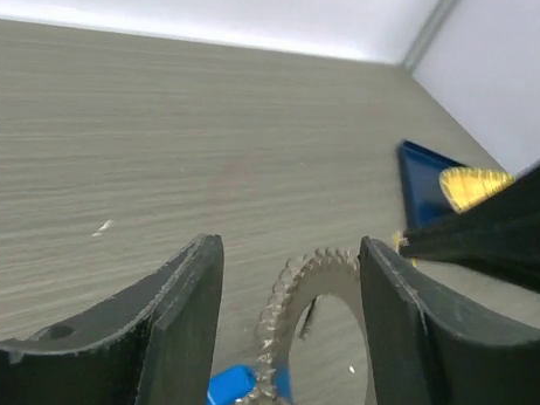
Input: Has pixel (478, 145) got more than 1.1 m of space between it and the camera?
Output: no
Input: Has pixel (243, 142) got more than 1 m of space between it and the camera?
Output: no
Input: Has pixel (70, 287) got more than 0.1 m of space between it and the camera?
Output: yes
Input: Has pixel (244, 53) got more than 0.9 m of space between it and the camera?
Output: no
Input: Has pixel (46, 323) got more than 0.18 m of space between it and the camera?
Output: yes
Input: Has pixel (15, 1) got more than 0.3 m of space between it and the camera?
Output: yes
